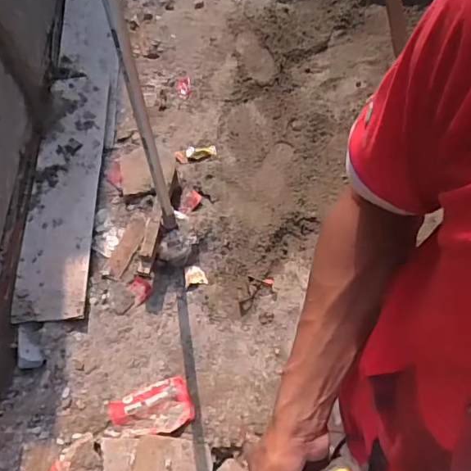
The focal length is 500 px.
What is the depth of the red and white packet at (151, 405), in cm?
140.1
